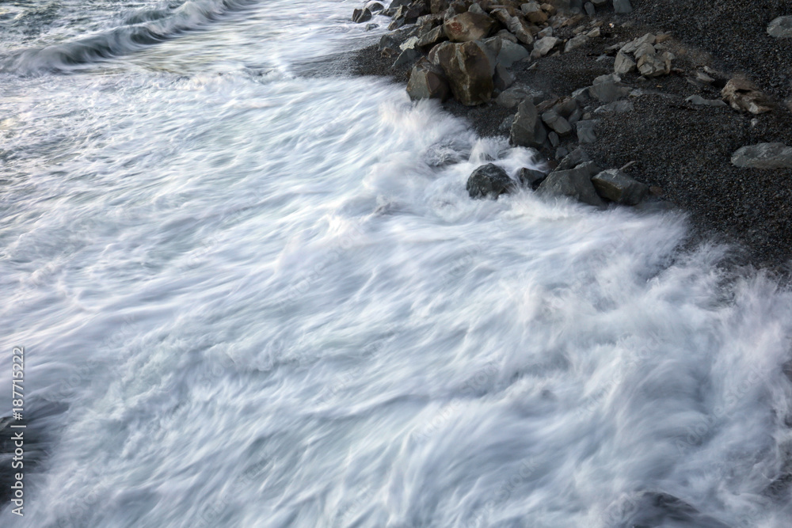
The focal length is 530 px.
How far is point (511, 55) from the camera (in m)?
5.184
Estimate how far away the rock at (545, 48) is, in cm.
516.0
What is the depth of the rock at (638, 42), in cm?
460.5
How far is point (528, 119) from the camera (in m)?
4.047
